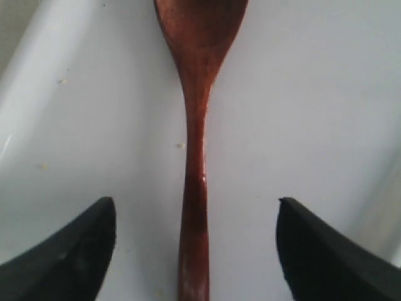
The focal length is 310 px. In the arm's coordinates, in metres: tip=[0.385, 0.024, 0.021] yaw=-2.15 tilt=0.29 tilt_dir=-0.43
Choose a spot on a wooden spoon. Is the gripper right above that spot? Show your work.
Wooden spoon: pixel (195, 157)
Spot straight below the gripper: (199, 204)
Gap right in the picture ≈ -0.002 m
Gap up in the picture ≈ 0.021 m
Picture right, in the arm's axes = (cos(yaw), sin(yaw)) = (cos(-2.15), sin(-2.15)) = (-0.547, -0.837)
Picture up, in the arm's axes = (-sin(yaw), cos(yaw)) = (0.837, -0.547)
Move = gap right × picture right + gap up × picture up = -0.002 × (-0.547, -0.837) + 0.021 × (0.837, -0.547) = (0.019, -0.010) m
Goal = tip + move = (0.385, 0.024) + (0.019, -0.010) = (0.404, 0.014) m
Distance to move = √(0.019² + (-0.010)²) = 0.021 m
Lined up (within 0.02 m)? 0.021 ≥ 0.02, so no
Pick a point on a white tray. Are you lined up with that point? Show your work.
White tray: pixel (313, 94)
Spot straight below the gripper: (199, 204)
Gap right in the picture ≈ 0.052 m
Gap up in the picture ≈ 0.051 m
Picture right, in the arm's axes = (cos(yaw), sin(yaw)) = (cos(-2.15), sin(-2.15)) = (-0.547, -0.837)
Picture up, in the arm's axes = (-sin(yaw), cos(yaw)) = (0.837, -0.547)
Move = gap right × picture right + gap up × picture up = 0.052 × (-0.547, -0.837) + 0.051 × (0.837, -0.547) = (0.014, -0.071) m
Goal = tip + move = (0.385, 0.024) + (0.014, -0.071) = (0.399, -0.047) m
Distance to move = √(0.014² + (-0.071)²) = 0.072 m
Lined up (within 0.02 m)? 0.072 ≥ 0.02, so no
